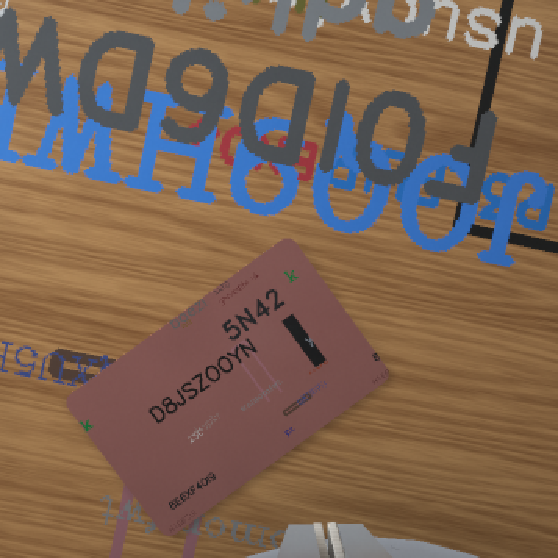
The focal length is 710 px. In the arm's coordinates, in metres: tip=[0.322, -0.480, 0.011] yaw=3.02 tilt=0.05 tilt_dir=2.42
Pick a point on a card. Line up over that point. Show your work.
Card: pixel (227, 386)
Going straight down, the gripper lands at: (287, 411)
Error right in the picture ≈ -0.018 m
Error up in the picture ≈ 0.008 m
Picture right, in the arm's axes = (cos(yaw), sin(yaw)) = (cos(3.02), sin(3.02)) = (-0.993, 0.121)
Picture up, in the arm's axes = (-sin(yaw), cos(yaw)) = (-0.121, -0.993)
Move = error right · picture right + error up · picture up = -0.018 · (-0.993, 0.121) + 0.008 · (-0.121, -0.993) = (0.017, -0.010) m
Target = tip + move = (0.322, -0.480) + (0.017, -0.010) = (0.339, -0.490) m
Length of the move = √(0.017² + (-0.010)²) = 0.01972 m
Lined up already (within 0.02 m)? 0.01972 < 0.02, so yes
